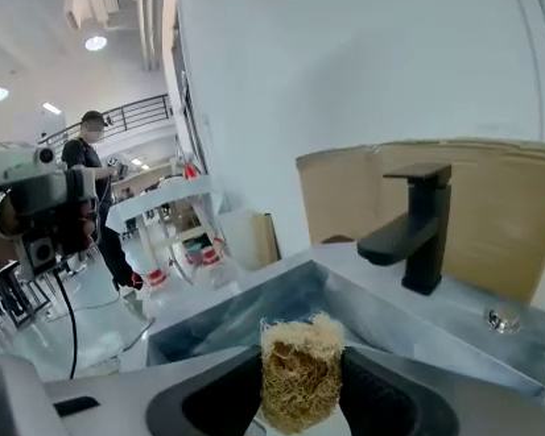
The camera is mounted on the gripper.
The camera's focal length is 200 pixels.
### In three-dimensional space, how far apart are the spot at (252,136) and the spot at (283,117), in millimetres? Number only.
303

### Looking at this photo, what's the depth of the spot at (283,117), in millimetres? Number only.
664

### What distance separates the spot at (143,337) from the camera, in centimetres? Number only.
27.8

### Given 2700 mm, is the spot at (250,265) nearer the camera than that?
yes

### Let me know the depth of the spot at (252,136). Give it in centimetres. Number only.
93.6

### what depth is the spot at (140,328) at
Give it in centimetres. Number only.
29.6

